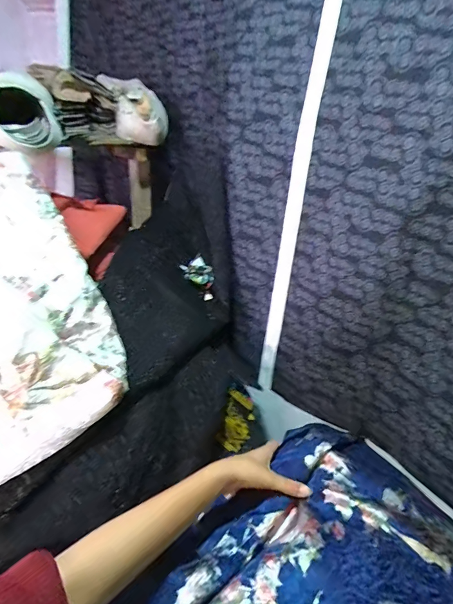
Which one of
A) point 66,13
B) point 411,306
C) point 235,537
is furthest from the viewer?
point 66,13

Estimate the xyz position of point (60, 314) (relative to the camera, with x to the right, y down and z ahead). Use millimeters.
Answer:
(-236, 18, 524)

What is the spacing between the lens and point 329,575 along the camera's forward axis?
1.244 feet

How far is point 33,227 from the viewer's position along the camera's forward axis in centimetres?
56.2

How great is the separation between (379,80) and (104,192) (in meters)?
1.150

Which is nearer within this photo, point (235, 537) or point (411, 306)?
point (235, 537)

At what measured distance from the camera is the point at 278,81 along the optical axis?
618mm

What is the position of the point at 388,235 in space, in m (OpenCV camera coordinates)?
(0.248, -0.101, 0.563)

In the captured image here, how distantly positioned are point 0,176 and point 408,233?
2.061ft

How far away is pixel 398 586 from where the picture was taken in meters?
0.373

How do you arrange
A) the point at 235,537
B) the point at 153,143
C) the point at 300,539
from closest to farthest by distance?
the point at 300,539 → the point at 235,537 → the point at 153,143

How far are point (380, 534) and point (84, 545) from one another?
0.325 m

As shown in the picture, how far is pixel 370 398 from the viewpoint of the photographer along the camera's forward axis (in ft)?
2.254

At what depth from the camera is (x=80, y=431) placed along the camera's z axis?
18.53 inches

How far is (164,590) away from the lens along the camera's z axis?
0.407 m

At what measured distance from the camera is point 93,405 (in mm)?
467

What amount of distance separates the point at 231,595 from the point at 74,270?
453 mm

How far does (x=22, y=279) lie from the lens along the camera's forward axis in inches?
20.56

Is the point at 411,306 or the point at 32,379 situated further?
the point at 411,306

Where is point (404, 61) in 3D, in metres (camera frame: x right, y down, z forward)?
(0.233, -0.315, 0.483)

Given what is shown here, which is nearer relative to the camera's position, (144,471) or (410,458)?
(144,471)

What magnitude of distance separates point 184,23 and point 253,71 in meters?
0.298

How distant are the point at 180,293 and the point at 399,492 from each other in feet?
1.572
